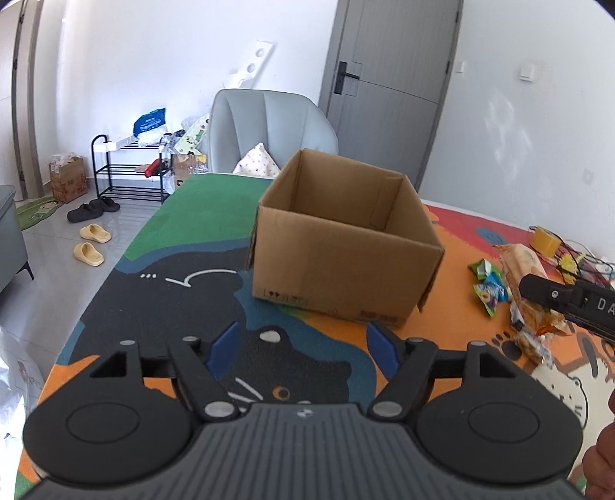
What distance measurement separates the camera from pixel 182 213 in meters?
0.38

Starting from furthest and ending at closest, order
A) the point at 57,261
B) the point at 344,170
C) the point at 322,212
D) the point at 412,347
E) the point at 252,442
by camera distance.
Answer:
the point at 57,261, the point at 322,212, the point at 344,170, the point at 412,347, the point at 252,442

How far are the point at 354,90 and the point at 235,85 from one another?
757mm

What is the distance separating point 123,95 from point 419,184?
91.12 inches

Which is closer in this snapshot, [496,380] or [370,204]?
[496,380]

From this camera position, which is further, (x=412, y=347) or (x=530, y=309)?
(x=530, y=309)

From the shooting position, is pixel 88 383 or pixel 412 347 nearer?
pixel 88 383

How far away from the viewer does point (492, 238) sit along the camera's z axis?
20.18 inches

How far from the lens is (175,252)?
1.011ft

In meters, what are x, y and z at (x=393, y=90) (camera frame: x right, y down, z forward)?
(0.605, -1.118, 1.615)

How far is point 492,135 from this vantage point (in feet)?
3.78

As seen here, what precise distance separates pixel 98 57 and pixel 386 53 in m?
2.06

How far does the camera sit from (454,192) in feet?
5.03

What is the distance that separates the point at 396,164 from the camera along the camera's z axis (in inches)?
75.64

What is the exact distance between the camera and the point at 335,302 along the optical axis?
0.807ft

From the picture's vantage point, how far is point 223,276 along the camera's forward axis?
0.29m

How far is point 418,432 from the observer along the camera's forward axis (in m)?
0.05

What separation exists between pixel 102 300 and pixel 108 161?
86.25 inches

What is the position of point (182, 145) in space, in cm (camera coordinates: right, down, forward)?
(-70.7, -65.6, 148.1)

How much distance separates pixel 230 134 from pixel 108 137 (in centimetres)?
167.7

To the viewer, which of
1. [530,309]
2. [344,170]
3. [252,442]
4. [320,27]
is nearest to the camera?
[252,442]

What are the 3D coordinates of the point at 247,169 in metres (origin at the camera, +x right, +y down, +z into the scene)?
(-0.166, -0.262, 0.812)

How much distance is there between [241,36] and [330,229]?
73.18 inches
